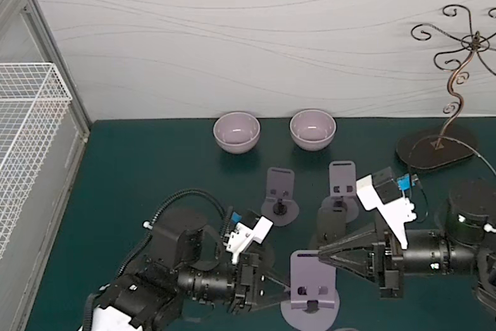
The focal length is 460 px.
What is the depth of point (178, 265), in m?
0.598
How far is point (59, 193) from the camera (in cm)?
115.3
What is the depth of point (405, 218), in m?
0.556
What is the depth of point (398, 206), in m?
0.539
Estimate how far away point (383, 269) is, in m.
0.569
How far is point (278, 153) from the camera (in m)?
1.235
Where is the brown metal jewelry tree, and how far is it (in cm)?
(421, 150), 116.9 cm
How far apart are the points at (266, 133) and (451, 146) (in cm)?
46.4
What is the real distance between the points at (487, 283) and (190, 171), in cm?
90.5
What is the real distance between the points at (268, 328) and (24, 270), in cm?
63.3
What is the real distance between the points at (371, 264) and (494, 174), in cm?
19.6
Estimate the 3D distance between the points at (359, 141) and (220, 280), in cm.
63.9
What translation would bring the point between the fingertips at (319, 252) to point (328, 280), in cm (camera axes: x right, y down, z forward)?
1.2, 3.9, 1.2
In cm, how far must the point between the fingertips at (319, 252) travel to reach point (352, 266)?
4.5
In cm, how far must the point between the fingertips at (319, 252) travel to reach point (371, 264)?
6.6
